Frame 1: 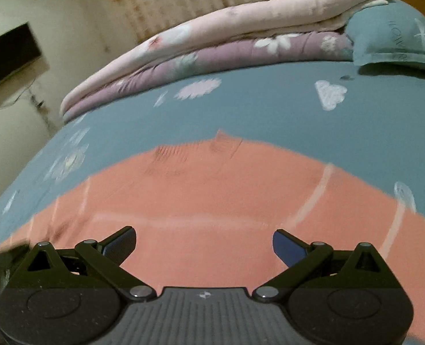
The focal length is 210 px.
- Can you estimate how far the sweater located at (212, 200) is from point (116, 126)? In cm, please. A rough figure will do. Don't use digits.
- Fifty-one centimetres.
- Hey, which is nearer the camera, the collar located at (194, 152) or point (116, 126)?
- The collar located at (194, 152).
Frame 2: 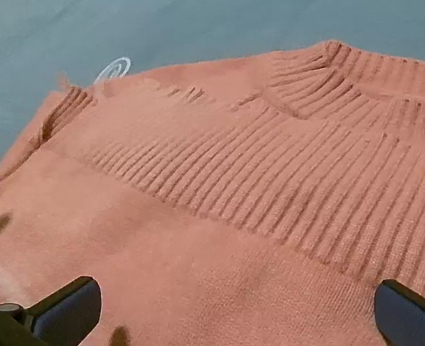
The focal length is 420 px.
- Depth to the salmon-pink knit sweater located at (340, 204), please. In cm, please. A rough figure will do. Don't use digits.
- Eighteen centimetres.
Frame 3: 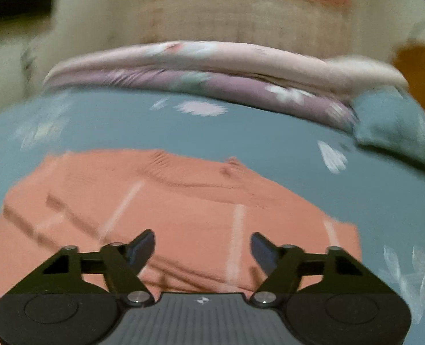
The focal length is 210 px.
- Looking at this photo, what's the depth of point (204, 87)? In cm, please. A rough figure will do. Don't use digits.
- Seventy-two centimetres.
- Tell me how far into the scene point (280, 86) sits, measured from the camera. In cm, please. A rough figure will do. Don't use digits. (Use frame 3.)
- Sixty-seven centimetres.
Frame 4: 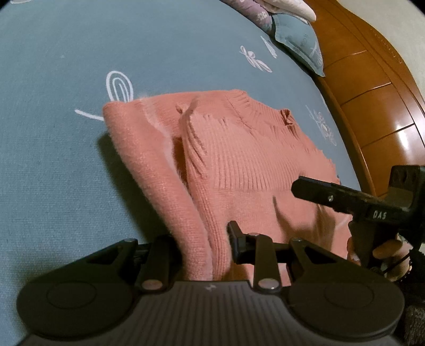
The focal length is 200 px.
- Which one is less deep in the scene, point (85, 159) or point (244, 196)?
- Point (85, 159).
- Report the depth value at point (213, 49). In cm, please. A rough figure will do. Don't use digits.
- Twenty-nine centimetres.
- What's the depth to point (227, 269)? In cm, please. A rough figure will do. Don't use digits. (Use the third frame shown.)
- Seventeen centimetres.
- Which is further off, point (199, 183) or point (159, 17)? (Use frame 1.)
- Point (159, 17).
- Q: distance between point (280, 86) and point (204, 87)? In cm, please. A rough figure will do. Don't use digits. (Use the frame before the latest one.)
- Twenty-six centimetres.
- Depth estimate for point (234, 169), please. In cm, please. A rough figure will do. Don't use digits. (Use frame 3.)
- Thirty-two centimetres.
